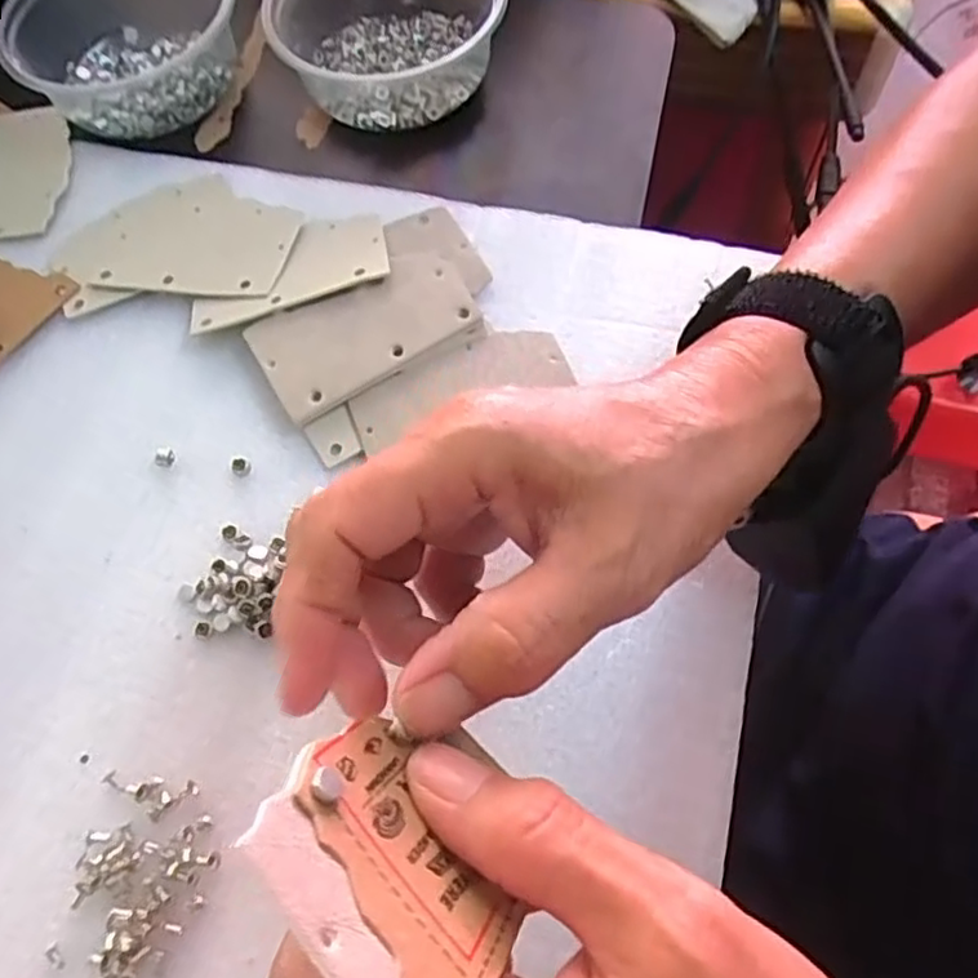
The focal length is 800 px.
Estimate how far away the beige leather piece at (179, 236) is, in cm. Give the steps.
Endpoints: (63, 244), (285, 263)
Actual size ~ 9.9 cm
Size in pixels = sqrt((285 - 63)**2 + (263 - 244)**2) = 223 px
Depth = focal length * actual size / size in pixels = 800 * 9.9 / 223 = 35.5 cm
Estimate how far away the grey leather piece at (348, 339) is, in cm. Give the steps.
Endpoints: (267, 381), (459, 275)
Actual size ~ 8.8 cm
Size in pixels = sqrt((459 - 267)**2 + (381 - 275)**2) = 219 px
Depth = focal length * actual size / size in pixels = 800 * 8.8 / 219 = 32.1 cm
